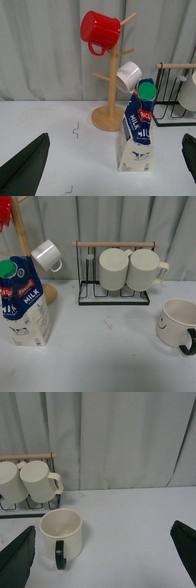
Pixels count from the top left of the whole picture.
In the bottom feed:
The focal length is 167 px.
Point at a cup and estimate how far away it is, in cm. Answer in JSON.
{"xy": [60, 531], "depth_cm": 44.0}
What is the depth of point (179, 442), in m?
0.52
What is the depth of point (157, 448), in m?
0.54
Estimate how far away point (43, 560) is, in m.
0.38
